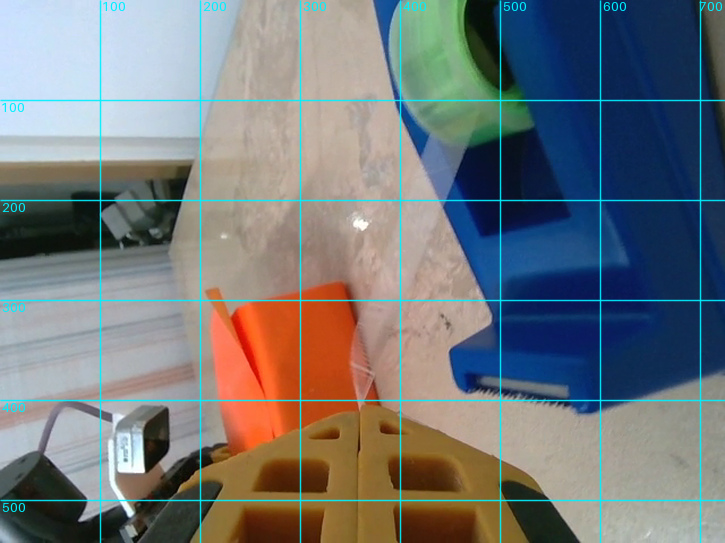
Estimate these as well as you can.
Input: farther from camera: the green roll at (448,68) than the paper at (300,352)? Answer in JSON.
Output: {"value": false}
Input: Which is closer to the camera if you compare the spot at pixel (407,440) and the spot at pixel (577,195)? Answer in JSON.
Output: {"value": "spot at pixel (407,440)"}
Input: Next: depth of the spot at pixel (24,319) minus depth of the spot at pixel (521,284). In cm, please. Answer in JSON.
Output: {"value_cm": 66.2}
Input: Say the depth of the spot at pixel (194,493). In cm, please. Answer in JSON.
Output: {"value_cm": 6.1}
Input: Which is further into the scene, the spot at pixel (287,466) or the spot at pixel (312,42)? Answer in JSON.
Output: {"value": "spot at pixel (312,42)"}
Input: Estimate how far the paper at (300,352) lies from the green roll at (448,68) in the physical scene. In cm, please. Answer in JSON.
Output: {"value_cm": 20.7}
